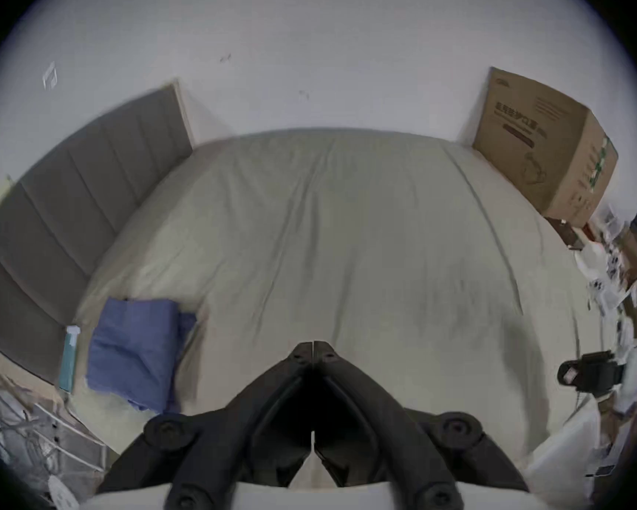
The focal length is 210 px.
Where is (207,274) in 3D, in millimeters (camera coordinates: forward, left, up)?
(348, 203, -36)

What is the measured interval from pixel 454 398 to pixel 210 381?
0.337 m

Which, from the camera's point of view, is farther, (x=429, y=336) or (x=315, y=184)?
(x=315, y=184)

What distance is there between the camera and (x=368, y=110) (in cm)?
80.8

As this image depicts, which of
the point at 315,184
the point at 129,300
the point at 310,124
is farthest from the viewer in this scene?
the point at 310,124

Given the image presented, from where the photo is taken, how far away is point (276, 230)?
41.3 cm

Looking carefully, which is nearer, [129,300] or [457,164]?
[129,300]

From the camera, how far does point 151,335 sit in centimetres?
25.4

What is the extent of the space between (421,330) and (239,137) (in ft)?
3.371

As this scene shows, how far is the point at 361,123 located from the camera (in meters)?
0.860

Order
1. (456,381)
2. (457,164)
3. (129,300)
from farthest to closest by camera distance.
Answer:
(457,164), (129,300), (456,381)

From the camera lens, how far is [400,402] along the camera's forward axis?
212 mm

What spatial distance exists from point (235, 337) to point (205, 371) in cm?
6.9

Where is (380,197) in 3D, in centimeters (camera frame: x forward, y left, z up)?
(48.2, -14.8, 13.8)

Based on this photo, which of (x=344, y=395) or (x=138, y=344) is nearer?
(x=344, y=395)

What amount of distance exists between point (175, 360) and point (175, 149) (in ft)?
2.849

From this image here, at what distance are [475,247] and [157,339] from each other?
2.052 feet

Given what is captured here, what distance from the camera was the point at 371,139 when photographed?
30.07 inches

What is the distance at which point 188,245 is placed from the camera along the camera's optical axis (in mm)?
400

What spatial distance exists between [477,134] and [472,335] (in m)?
1.146

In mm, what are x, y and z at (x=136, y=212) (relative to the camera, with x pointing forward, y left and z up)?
(515, 603, 145)

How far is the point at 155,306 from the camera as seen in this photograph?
0.289 m

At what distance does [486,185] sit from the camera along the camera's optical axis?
1.862ft
